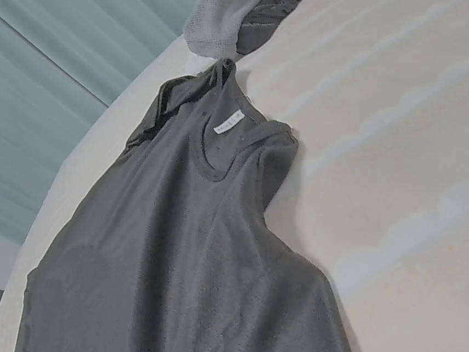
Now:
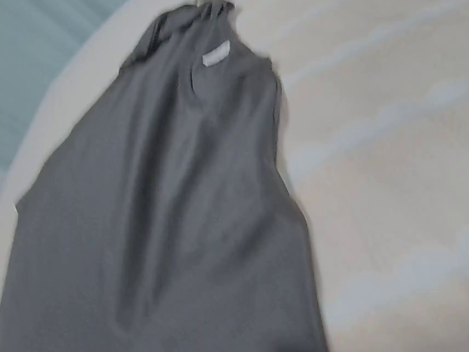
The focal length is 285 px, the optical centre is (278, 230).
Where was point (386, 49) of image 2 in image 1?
[429, 115]
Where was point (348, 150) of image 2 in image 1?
[405, 254]
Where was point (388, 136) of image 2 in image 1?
[455, 233]
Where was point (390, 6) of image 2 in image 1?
[420, 62]
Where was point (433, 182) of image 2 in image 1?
out of view
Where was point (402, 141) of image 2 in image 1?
out of view
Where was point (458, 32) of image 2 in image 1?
out of view
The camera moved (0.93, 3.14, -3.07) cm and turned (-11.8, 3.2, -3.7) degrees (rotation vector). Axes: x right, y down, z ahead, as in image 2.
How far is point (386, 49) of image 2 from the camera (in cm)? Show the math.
Same point in image 1: (429, 115)
Lens distortion: too large to triangulate
Depth by eye ~ 15.7 cm
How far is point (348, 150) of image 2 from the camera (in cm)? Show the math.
Same point in image 1: (405, 254)
Lens distortion: too large to triangulate
Depth by eye ~ 14.4 cm
